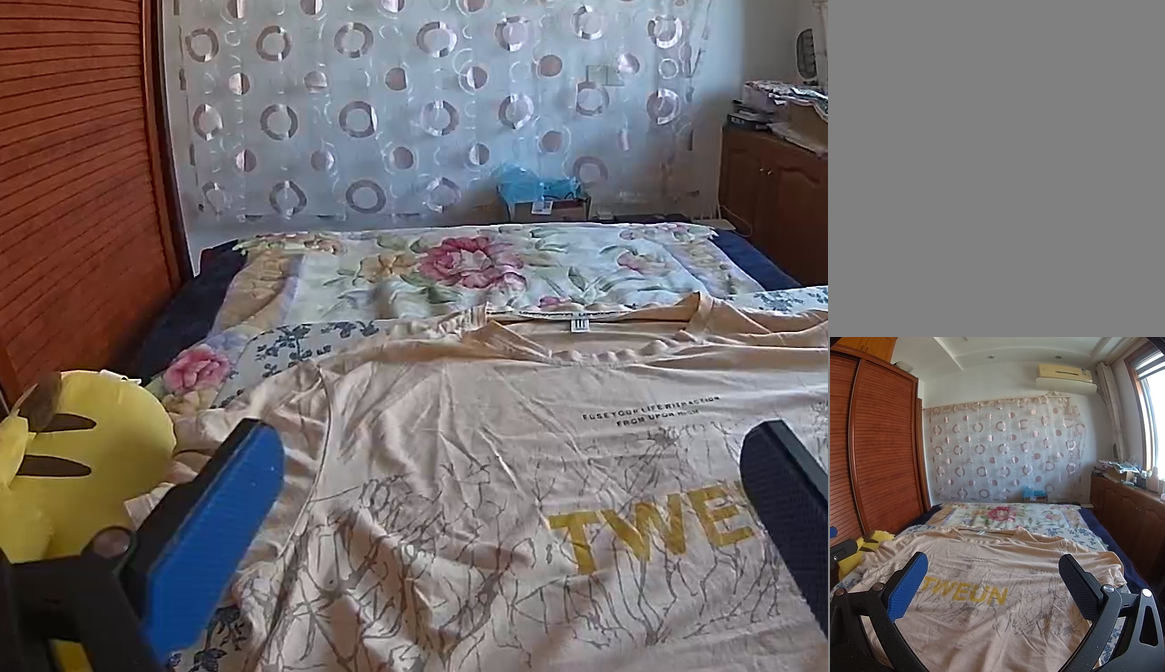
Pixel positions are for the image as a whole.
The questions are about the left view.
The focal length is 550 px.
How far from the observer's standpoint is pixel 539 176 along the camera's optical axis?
6.865ft

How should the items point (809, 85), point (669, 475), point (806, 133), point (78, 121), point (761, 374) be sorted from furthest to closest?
point (809, 85) > point (806, 133) > point (78, 121) > point (761, 374) > point (669, 475)

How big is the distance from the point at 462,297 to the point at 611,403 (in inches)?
31.27

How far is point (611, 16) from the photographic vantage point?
1.77 meters

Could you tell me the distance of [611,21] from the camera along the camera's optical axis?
69.96 inches

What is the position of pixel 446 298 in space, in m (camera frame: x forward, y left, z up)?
(1.154, -0.069, 0.079)

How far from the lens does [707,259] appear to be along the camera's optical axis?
125.9cm

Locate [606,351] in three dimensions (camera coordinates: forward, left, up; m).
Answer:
(0.436, -0.160, -0.015)

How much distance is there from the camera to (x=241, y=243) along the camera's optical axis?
146.5 cm

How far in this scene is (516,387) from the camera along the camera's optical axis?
408 mm

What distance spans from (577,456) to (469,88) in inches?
75.58

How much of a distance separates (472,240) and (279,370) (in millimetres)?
1059

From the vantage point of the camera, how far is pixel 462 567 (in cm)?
26.6

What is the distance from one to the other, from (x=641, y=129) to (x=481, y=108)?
0.67m

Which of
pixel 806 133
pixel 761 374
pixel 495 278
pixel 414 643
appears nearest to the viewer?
pixel 414 643

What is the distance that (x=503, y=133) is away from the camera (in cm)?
203.1

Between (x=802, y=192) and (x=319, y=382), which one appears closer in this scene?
(x=319, y=382)

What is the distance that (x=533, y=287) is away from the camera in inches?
46.66

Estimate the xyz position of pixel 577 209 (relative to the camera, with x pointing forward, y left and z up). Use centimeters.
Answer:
(192.0, -60.0, 46.4)

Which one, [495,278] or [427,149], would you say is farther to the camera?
[427,149]

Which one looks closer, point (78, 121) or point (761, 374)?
point (761, 374)

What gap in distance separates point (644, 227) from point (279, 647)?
1.55 meters

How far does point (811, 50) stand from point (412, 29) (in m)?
1.73
